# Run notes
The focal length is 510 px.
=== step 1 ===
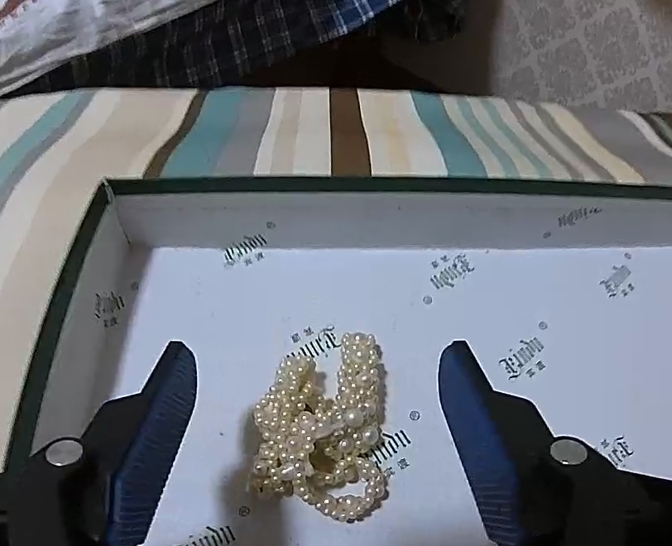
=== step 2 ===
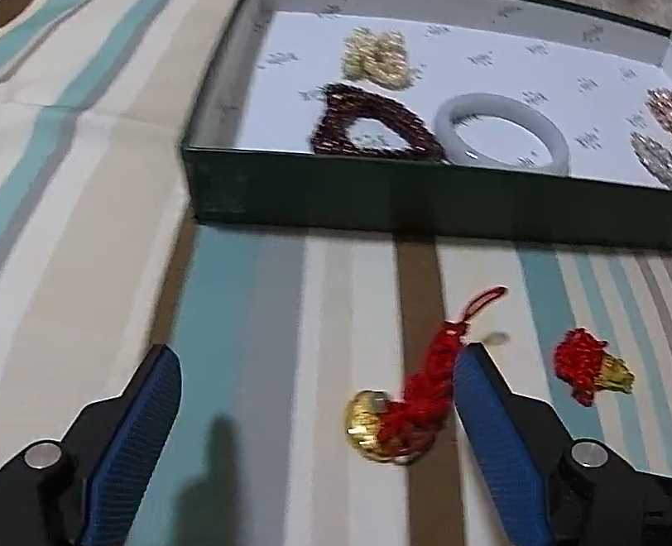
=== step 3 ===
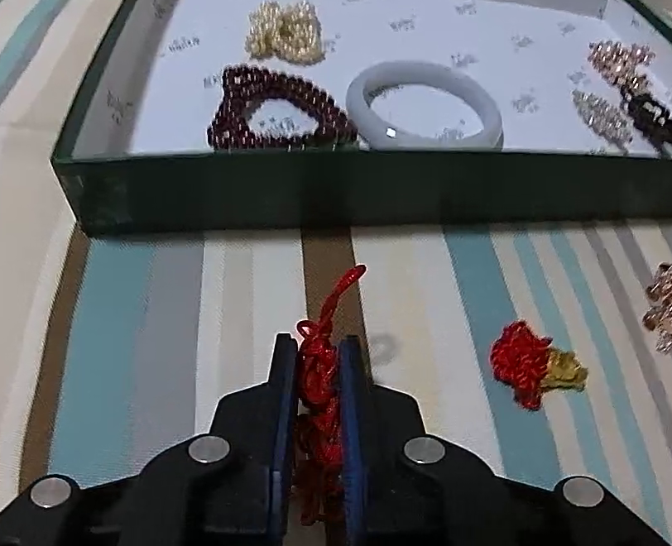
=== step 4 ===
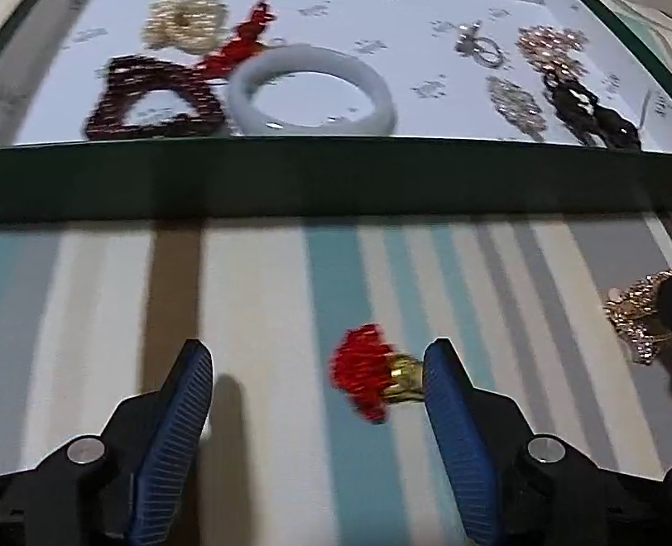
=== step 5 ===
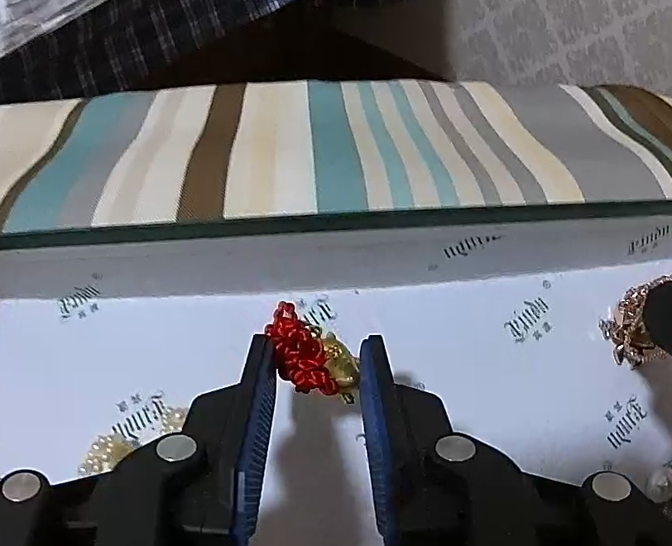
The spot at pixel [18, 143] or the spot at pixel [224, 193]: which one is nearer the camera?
the spot at pixel [224, 193]
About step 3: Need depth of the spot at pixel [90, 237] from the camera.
about 0.163 metres
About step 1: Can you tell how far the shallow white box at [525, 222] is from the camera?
about 0.183 metres
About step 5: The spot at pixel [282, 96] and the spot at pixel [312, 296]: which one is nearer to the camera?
the spot at pixel [312, 296]
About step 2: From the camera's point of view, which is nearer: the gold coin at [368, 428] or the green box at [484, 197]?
the gold coin
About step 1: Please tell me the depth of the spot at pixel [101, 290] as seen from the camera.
about 0.162 metres
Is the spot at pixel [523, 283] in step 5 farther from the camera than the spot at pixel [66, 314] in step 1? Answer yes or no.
yes
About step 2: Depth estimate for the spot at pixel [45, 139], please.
about 0.213 metres
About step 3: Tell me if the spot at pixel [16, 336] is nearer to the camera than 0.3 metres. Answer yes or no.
yes
